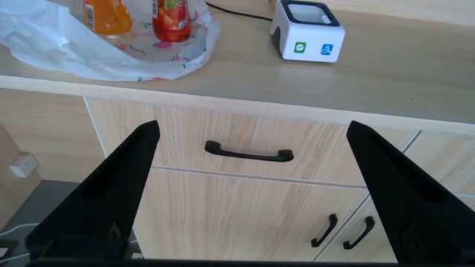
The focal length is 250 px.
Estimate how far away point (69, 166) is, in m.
1.132
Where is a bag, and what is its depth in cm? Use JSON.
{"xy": [50, 41], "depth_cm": 24.4}
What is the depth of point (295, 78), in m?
0.360
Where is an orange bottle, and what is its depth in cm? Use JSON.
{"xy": [107, 19], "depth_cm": 35.6}
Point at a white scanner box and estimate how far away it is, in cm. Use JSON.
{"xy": [307, 30], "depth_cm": 37.1}
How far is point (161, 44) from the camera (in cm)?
39.8
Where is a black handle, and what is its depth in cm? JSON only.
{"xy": [284, 156], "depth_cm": 35.2}
